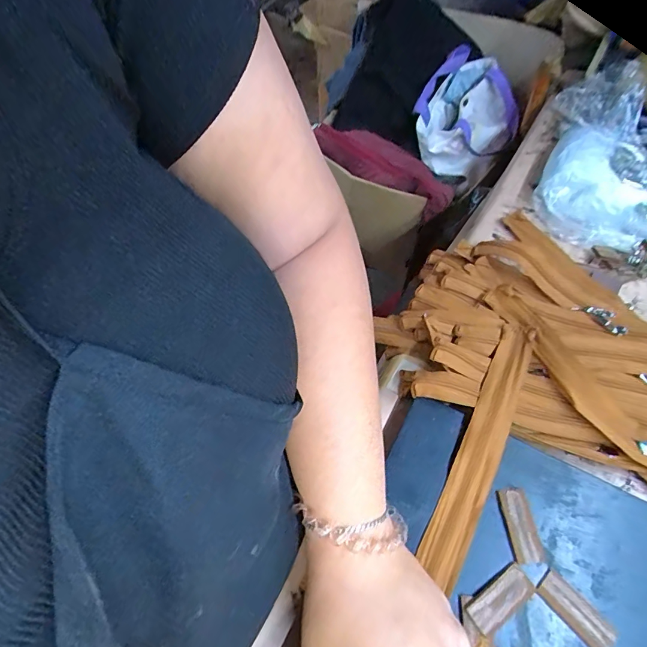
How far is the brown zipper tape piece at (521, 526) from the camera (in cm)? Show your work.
Edges: (509, 488), (531, 563)
Real size ~ 5.8 cm
Size in the image = sqrt((531 - 509)**2 + (563 - 488)**2) = 78 px
Focal length ~ 410 px
Distance = focal length * real size / size in the image = 410 * 5.8 / 78 = 30.5 cm
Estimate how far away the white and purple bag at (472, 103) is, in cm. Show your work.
Edges: (464, 44), (464, 178)
Real size ~ 24.2 cm
Size in the image = 178 - 44 = 134 px
Distance = focal length * real size / size in the image = 410 * 24.2 / 134 = 74.0 cm
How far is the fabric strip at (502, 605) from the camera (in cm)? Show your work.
Edges: (467, 631), (525, 573)
Real size ~ 5.6 cm
Size in the image = sqrt((525 - 467)**2 + (631 - 573)**2) = 82 px
Distance = focal length * real size / size in the image = 410 * 5.6 / 82 = 28.0 cm
